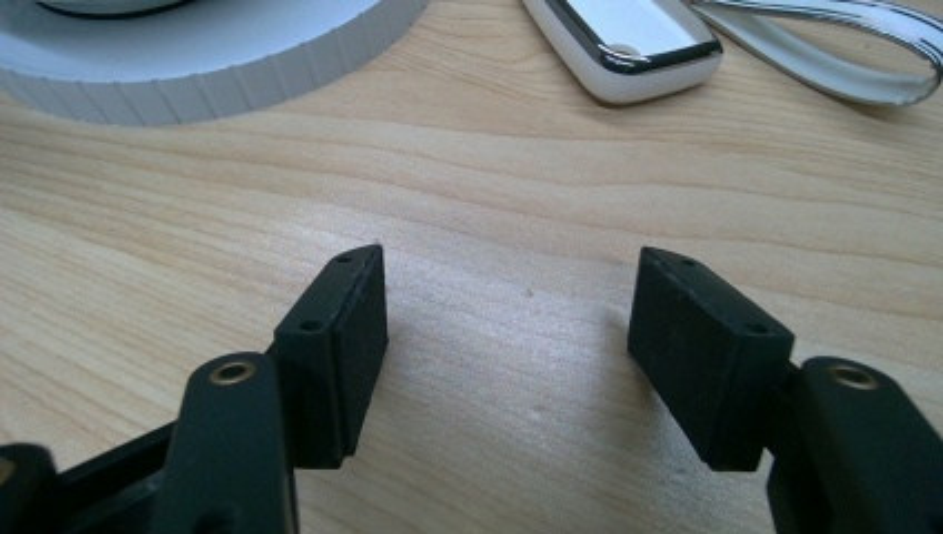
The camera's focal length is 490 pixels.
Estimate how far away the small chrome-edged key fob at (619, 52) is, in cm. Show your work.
Actual size ≈ 4.6 cm
Edges: (557, 52), (721, 52)
Apparent size = 721 − 557 = 164 px
Distance = focal length × actual size / apparent size = 490 × 4.6 / 164 = 13.7 cm
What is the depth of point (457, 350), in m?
0.107
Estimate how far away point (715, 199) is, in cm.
12.7
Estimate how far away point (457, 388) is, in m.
0.103
